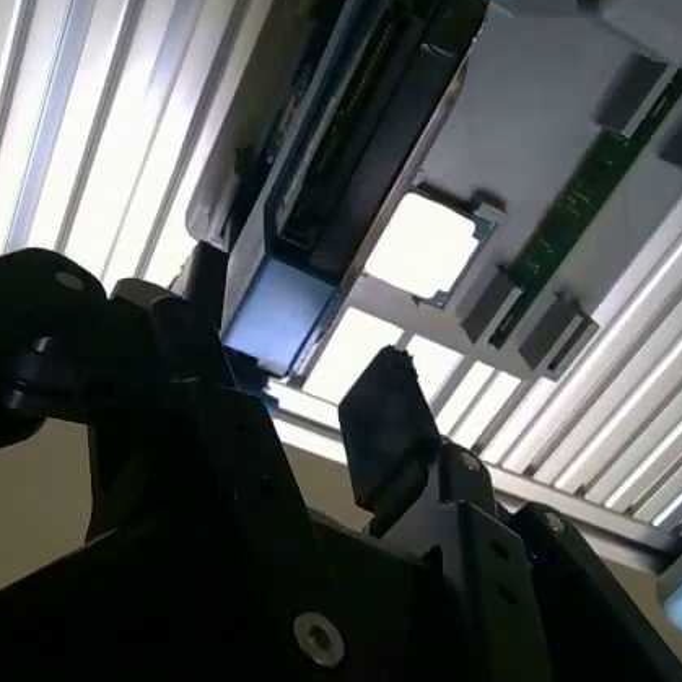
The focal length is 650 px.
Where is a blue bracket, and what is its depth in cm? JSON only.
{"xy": [282, 314], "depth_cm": 16.0}
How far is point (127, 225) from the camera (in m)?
0.32
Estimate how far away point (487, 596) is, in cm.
8.2
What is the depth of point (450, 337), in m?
0.34
